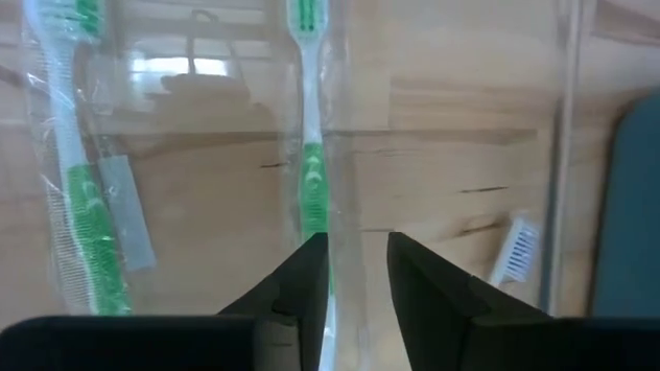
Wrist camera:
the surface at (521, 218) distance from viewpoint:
18.1 cm
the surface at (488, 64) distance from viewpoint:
15.4 cm
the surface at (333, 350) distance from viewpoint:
15.6 cm
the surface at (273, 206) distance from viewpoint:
13.3 cm
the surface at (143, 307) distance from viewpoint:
12.4 cm
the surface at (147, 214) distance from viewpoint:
11.8 cm
